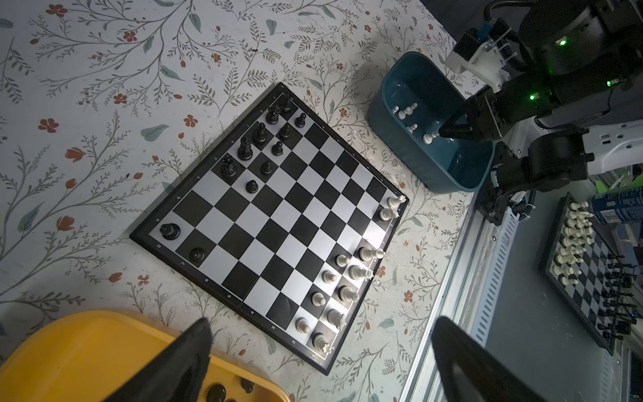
Input: Relative to my gripper, is the board at column 271, row 236 on the left or the right?
Output: left
Input: how much further does the gripper need to advance to be level with the board at column 271, row 236
Answer in centimetres. Leave out the unit.
Output: 18.9
